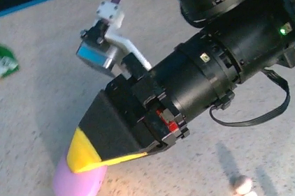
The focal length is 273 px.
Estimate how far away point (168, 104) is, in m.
0.191
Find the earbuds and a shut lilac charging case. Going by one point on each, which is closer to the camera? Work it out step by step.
Earbuds: pixel (244, 187), depth ≈ 27.9 cm
Shut lilac charging case: pixel (78, 183), depth ≈ 23.7 cm
Comparison: 23.7 < 27.9
Closer: shut lilac charging case
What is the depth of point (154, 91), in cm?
19.2
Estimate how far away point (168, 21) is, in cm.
54.0
